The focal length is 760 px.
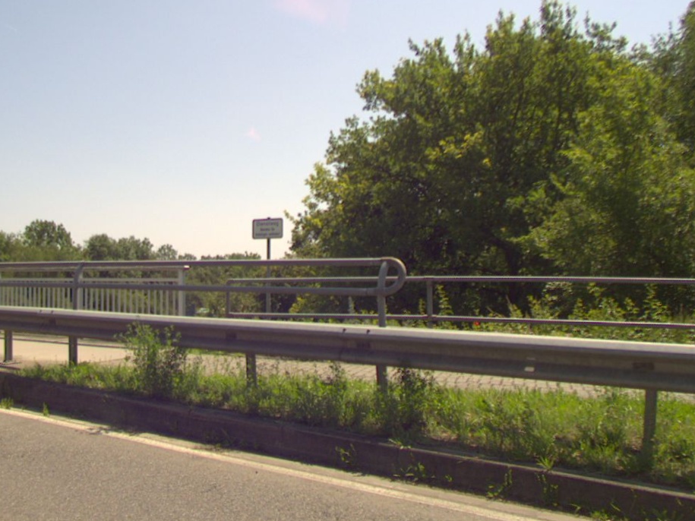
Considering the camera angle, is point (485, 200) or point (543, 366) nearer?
point (543, 366)

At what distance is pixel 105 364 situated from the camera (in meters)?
9.14

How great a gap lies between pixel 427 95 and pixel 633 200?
32.7ft

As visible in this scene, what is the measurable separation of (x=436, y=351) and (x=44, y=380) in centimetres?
448

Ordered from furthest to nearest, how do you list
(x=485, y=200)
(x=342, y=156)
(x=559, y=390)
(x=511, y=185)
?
(x=342, y=156)
(x=511, y=185)
(x=485, y=200)
(x=559, y=390)

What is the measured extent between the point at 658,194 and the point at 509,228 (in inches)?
230

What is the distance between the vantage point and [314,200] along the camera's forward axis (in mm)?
23923

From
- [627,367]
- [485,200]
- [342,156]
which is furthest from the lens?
[342,156]

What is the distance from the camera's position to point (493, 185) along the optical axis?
22.8 m

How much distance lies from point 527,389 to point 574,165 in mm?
14536

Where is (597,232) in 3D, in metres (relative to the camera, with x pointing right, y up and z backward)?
(5.11, 0.58, -17.37)

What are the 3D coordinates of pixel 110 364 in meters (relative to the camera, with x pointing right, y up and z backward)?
(-2.98, -1.29, -9.20)

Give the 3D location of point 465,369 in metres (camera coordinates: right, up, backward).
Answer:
(0.82, -0.77, -5.80)

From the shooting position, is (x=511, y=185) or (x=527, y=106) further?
(x=527, y=106)

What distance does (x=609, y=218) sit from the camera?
1740cm

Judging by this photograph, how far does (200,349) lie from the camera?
713 centimetres

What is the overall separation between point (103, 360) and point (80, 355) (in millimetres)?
802

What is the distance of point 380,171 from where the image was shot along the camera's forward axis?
27672 millimetres

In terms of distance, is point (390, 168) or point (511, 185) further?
point (390, 168)

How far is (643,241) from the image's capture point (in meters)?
16.1

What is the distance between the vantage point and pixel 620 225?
17181 millimetres

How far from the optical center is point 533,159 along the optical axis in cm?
2502

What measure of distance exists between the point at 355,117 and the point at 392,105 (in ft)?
7.78
